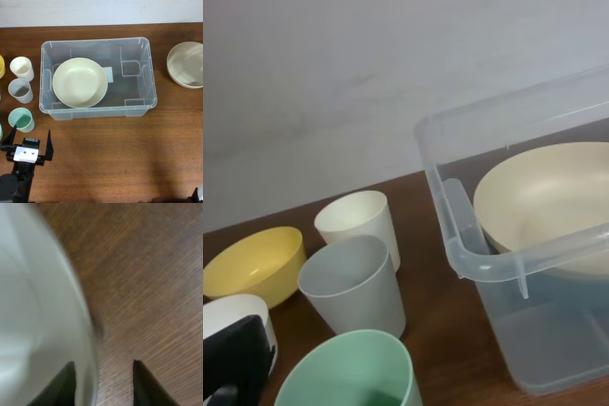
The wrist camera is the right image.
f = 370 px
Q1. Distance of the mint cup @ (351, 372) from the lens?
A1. Approximately 23.8 cm.

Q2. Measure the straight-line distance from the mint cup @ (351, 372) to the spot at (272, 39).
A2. Somewhere around 48.3 cm.

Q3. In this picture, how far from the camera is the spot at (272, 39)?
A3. It's roughly 54.4 cm from the lens.

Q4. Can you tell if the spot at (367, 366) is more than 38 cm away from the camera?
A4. Nope.

